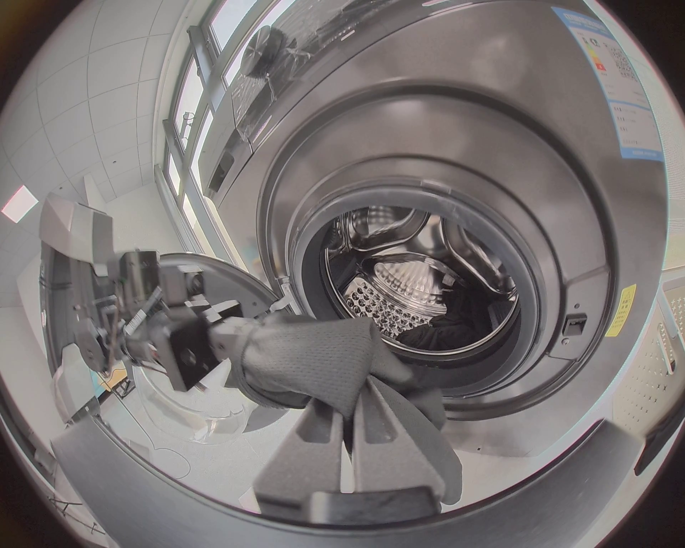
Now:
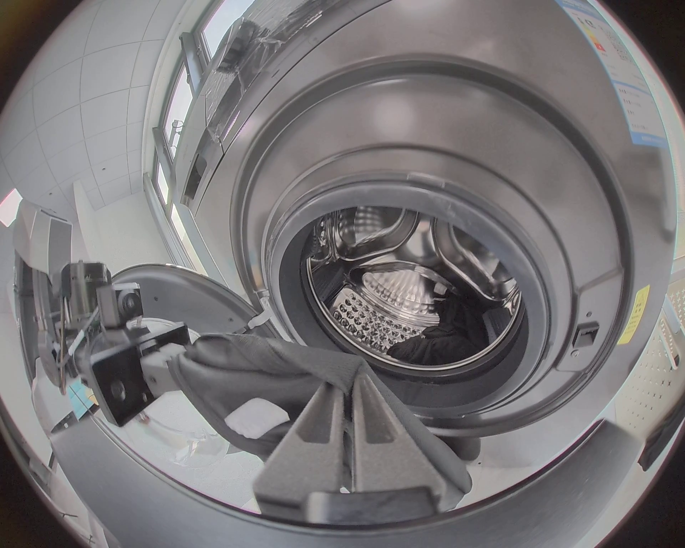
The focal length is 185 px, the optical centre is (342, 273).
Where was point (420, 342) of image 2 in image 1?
[428, 330]
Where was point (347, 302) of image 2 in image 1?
[359, 290]
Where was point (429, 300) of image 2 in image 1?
[438, 290]
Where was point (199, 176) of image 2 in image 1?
[223, 171]
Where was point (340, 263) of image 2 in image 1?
[353, 253]
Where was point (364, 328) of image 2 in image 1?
[374, 315]
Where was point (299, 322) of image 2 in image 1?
[317, 307]
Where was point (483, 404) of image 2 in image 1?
[483, 386]
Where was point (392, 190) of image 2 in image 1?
[407, 193]
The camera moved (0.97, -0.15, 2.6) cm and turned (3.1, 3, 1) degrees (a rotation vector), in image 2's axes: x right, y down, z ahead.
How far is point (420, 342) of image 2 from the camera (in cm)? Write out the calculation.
Same point in image 1: (428, 330)
Lens distortion: too large to triangulate
Estimated depth ≈ 40.0 cm
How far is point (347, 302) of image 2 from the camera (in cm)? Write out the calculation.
Same point in image 1: (359, 290)
Lens distortion: small
Corrected for the turn = (359, 290) rotated by (-3.1, -3, -1) degrees = (350, 300)
Parallax in x = 350 − 347 = 3 px, too small to triangulate
Estimated depth ≈ 53.9 cm
